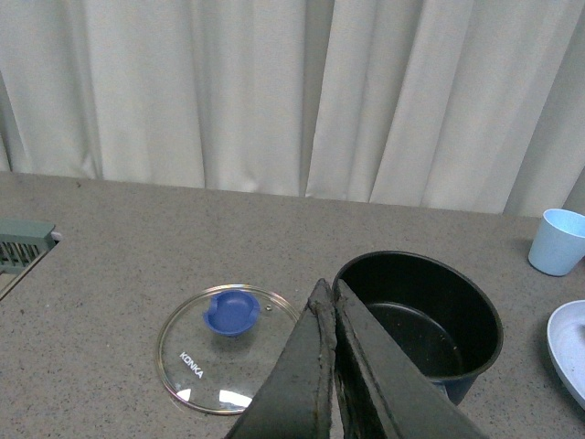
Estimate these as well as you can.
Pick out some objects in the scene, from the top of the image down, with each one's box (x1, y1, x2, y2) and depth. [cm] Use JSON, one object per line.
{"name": "light blue cup", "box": [528, 209, 585, 276], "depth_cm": 53.1}
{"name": "black cooking pot", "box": [334, 252, 503, 404], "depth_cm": 43.5}
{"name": "glass pot lid", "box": [155, 284, 300, 414], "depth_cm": 38.6}
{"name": "white plate", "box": [547, 300, 585, 409], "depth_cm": 46.0}

